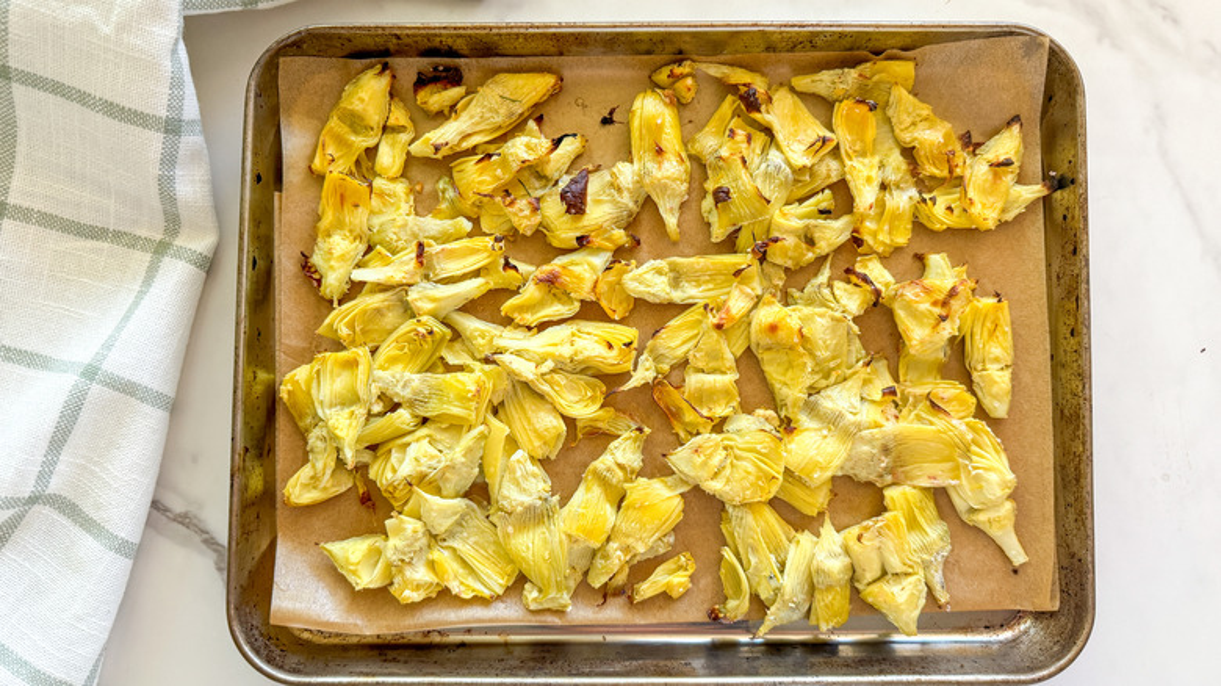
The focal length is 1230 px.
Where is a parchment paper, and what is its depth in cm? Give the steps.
Pixel: (578, 107)
Edge pixels: (277, 370), (1041, 288)
Size in the image = sqrt((1041 - 277)**2 + (370 - 288)**2) = 768 px
True size ~ 30.1 cm
Depth = focal length * true size / size in the image = 1230 * 30.1 / 768 = 48.2 cm
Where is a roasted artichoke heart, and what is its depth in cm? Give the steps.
Pixel: (487, 113)
Edge pixels: (412, 154), (556, 75)
Size in the image = sqrt((556 - 412)**2 + (154 - 75)**2) = 164 px
True size ~ 6.4 cm
Depth = focal length * true size / size in the image = 1230 * 6.4 / 164 = 48.0 cm
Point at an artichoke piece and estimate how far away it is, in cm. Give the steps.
Pixel: (533, 533)
Edge pixels: (514, 453), (551, 608)
Size in the image = sqrt((551 - 514)**2 + (608 - 453)**2) = 159 px
True size ~ 6.1 cm
Depth = focal length * true size / size in the image = 1230 * 6.1 / 159 = 47.2 cm
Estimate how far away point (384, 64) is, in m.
0.48
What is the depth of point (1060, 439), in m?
0.48
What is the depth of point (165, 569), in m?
0.51
